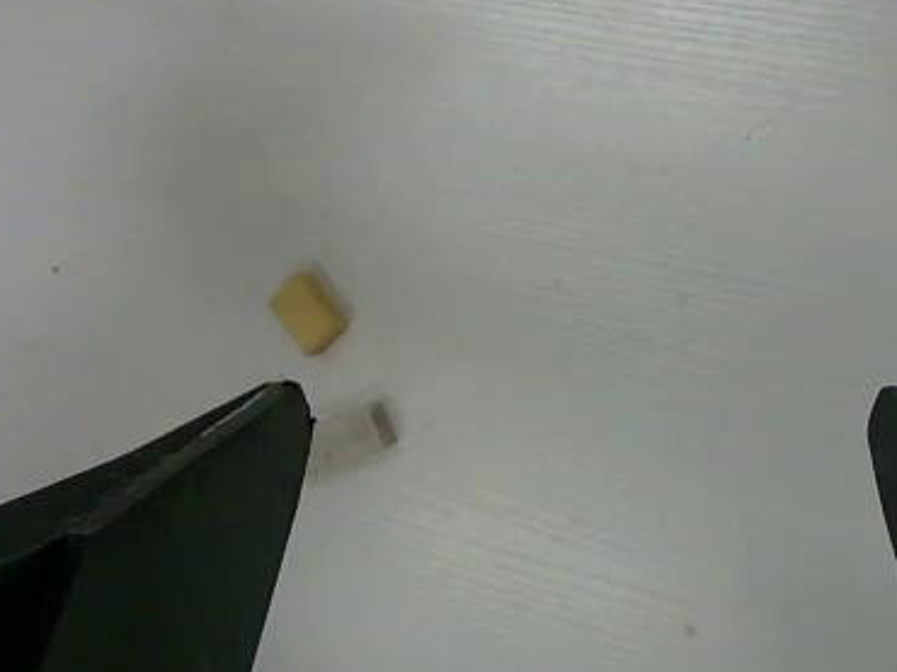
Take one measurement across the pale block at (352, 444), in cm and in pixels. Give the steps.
Physical size: about 2.6 cm
Endpoints: (340, 413), (361, 468)
Size in the image = sqrt((361 - 340)^2 + (468 - 413)^2) = 59 px
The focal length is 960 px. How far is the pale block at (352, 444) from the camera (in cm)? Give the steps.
Depth = focal length * physical size / size in the image = 960 * 2.6 / 59 = 42.3 cm
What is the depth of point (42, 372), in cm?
49.7
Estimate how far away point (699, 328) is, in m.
0.376
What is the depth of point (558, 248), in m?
0.396
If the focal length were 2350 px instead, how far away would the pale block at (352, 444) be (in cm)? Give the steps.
Depth = focal length * physical size / size in the image = 2350 * 2.6 / 59 = 103.6 cm
